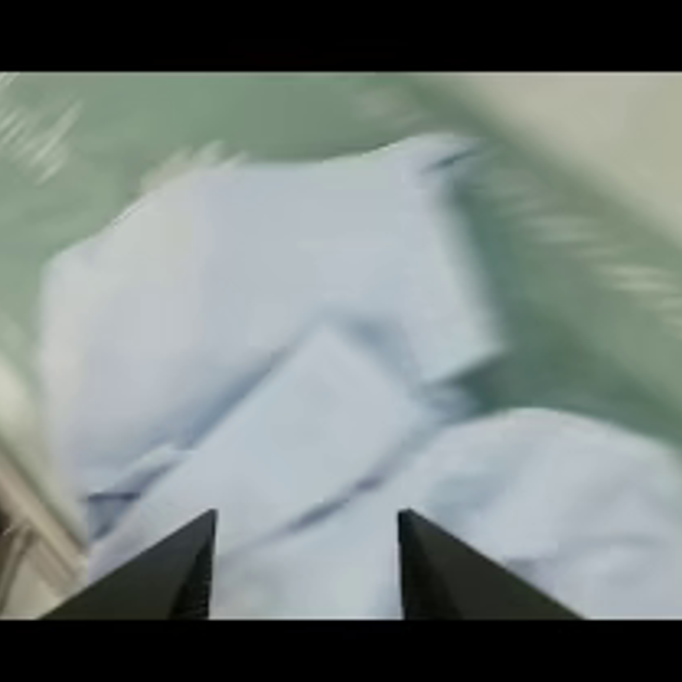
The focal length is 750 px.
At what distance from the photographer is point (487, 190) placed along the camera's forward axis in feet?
1.017

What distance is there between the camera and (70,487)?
487mm

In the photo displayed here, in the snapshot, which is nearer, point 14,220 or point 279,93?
point 279,93

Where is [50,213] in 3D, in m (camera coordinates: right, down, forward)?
(-0.186, -0.081, 0.475)

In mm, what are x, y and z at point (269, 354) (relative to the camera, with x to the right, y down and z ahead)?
(-36, 7, 376)

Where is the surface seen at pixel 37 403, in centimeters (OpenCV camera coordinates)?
(-20.8, 4.2, 50.1)

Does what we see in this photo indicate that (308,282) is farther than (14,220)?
No

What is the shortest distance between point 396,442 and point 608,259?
0.391ft

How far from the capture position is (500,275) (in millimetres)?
310

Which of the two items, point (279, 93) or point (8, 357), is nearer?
point (279, 93)

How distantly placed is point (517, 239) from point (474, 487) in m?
0.106

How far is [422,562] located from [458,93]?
0.212 metres

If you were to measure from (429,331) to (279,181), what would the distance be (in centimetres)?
10.7

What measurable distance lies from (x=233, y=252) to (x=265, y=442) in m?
0.098

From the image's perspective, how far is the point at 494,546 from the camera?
0.320 m

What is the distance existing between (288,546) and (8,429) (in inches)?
10.27

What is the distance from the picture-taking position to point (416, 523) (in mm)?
183

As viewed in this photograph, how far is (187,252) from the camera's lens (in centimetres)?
40.1

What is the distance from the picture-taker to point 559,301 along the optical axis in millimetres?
298

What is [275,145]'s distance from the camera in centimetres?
36.8

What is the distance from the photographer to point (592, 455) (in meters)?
0.294
